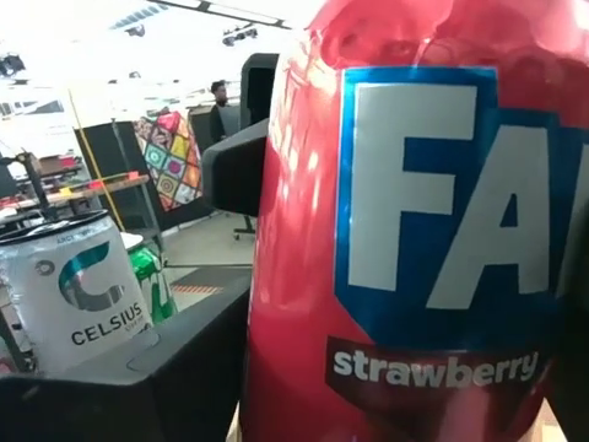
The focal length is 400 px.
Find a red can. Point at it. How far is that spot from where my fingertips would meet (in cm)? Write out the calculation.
Where the fingertips would meet: at (388, 294), depth ~ 11.0 cm
Red can: at (444, 120), depth ~ 5.9 cm
Forward = object depth - fingertip depth = 5.9 - 11.0 = -5.1 cm
Right of the fingertips ~ 0.4 cm
Down from the fingertips ~ -3.5 cm
Straight-line distance = sqrt(forward**2 + right**2 + down**2) = sqrt((-5.1)**2 + 0.4**2 + (-3.5)**2) = 6.2 cm
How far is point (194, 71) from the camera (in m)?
4.943
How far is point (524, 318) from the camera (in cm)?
6.7
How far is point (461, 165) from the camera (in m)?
0.060
